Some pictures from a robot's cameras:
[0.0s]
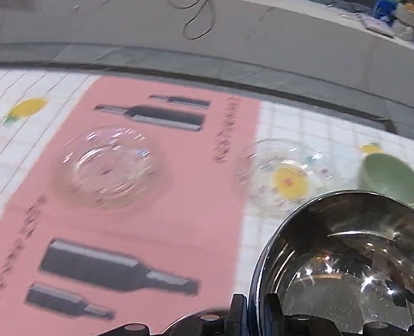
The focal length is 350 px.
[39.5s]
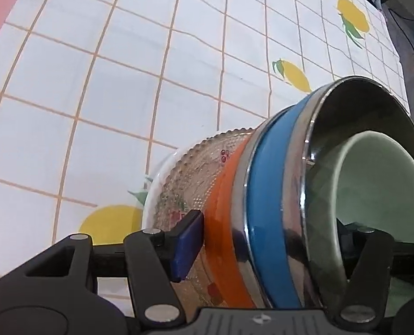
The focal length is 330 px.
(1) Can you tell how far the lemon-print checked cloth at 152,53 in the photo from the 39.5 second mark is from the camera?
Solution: 22.6 cm
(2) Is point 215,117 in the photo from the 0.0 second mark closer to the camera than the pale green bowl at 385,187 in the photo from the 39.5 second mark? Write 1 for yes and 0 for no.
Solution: 0
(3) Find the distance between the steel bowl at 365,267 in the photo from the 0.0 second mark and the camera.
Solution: 18.1 cm
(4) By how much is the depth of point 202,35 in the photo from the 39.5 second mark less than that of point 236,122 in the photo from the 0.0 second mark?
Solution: 28.1 cm
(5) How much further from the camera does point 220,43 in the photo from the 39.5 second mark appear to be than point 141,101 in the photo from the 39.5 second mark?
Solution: 5.4 cm
